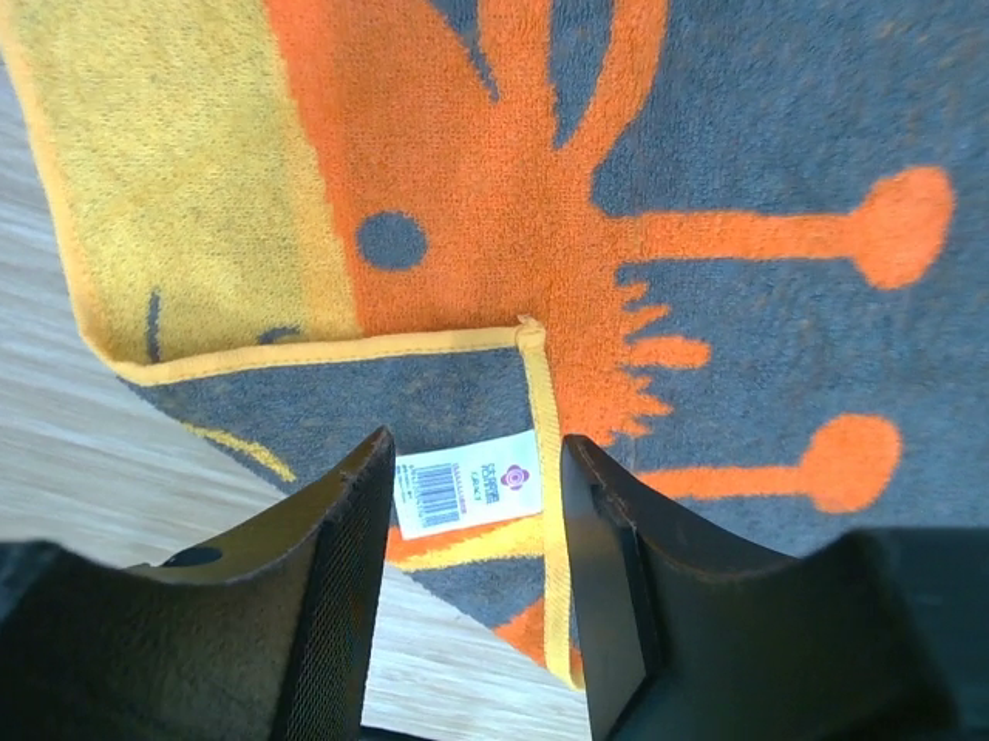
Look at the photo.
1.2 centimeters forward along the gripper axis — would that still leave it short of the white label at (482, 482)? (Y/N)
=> Y
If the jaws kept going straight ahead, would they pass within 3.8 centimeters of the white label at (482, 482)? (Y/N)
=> N
